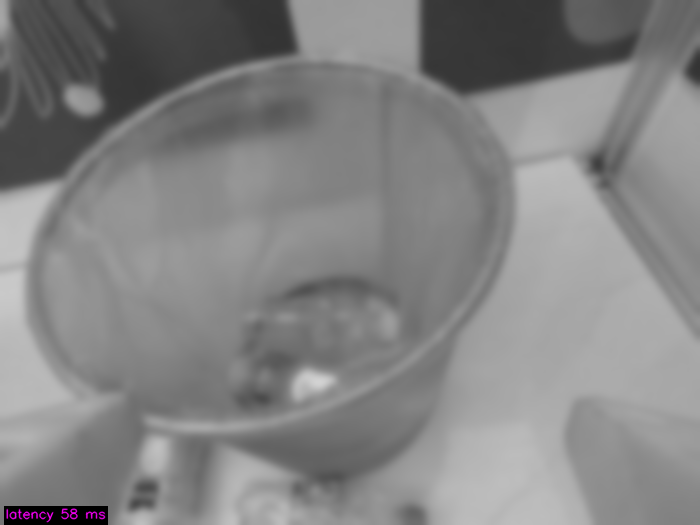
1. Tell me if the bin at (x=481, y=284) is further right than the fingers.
yes
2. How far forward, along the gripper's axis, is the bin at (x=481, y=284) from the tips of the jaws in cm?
9.3
